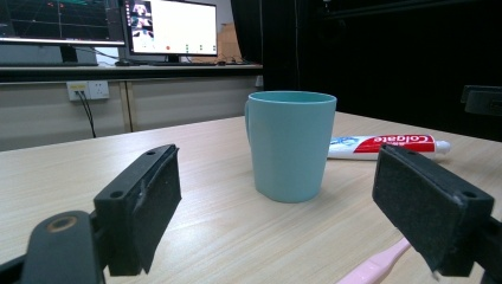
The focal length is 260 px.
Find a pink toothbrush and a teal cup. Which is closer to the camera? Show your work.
Pink toothbrush: at (373, 269), depth: about 17.3 cm
Teal cup: at (290, 115), depth: about 22.0 cm
Compare the depths: 17.3 < 22.0
Closer to the camera: pink toothbrush
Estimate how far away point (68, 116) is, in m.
1.185
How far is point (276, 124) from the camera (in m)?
0.227
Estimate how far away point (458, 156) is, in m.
0.381
